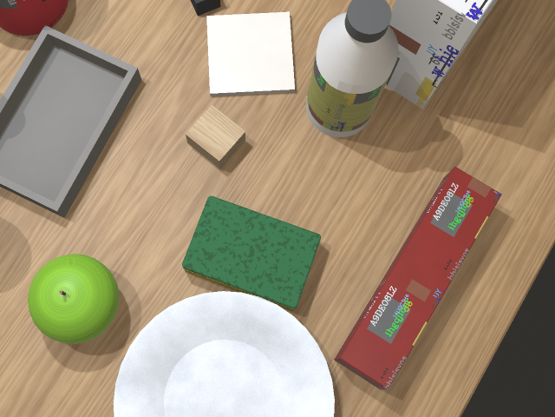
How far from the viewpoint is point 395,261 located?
24.23 inches

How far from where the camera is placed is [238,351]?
609mm

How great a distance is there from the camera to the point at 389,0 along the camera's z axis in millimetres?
693

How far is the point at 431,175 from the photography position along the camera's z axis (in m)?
0.655

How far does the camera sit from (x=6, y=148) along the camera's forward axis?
0.643 metres

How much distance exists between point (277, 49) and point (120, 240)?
221mm

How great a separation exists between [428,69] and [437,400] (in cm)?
26.8

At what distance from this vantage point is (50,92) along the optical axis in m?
0.656

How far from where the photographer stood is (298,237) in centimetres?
61.2

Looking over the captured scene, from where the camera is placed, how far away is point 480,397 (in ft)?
4.014

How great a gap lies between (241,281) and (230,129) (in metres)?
0.131

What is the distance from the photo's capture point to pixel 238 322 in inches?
23.95

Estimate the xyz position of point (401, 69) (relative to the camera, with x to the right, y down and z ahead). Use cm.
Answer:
(10.4, -11.7, 62.9)

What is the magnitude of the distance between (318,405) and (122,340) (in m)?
0.169

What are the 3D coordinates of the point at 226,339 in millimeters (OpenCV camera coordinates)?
(-42, 108, 611)

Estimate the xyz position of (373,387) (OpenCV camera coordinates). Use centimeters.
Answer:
(7.8, 14.6, 61.1)

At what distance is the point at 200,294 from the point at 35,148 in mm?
198
